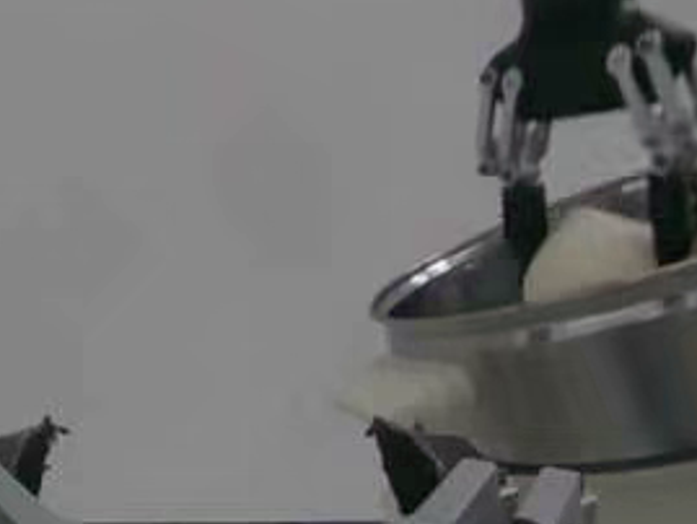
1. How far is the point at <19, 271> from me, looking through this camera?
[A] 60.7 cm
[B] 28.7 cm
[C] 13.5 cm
A
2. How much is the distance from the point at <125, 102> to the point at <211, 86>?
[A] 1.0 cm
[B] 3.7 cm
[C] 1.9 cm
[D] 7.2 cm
D
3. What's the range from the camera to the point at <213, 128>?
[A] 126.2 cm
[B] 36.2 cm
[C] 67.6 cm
C
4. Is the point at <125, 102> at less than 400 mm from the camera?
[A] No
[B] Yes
A
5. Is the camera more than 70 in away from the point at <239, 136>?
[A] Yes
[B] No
B
